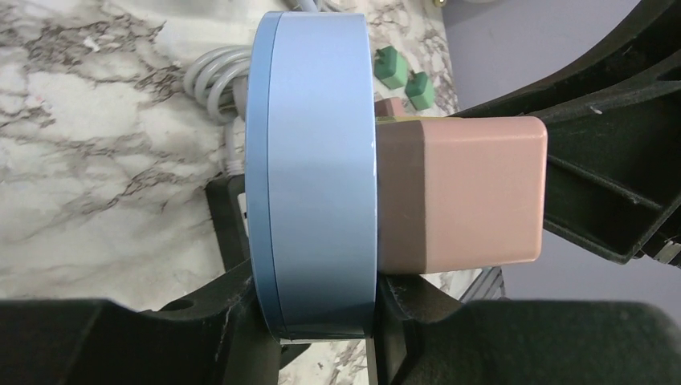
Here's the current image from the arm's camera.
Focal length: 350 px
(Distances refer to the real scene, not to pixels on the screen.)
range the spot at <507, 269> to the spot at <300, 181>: 0.828 m
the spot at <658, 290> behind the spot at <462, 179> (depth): 0.543 m
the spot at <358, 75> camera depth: 0.080 m
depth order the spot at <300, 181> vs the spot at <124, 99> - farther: the spot at <124, 99>
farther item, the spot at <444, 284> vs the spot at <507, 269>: the spot at <507, 269>
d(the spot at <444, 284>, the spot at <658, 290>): 0.405 m
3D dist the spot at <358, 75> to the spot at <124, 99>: 0.219 m
